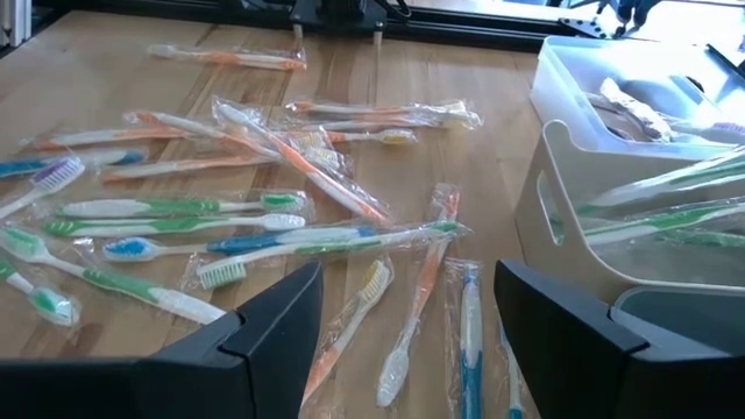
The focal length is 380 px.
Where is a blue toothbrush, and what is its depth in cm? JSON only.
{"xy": [133, 249], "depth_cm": 25.0}
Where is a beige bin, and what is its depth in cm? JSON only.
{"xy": [573, 174], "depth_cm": 30.8}
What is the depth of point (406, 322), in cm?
24.4
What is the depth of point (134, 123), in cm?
34.8
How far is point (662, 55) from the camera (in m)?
0.443
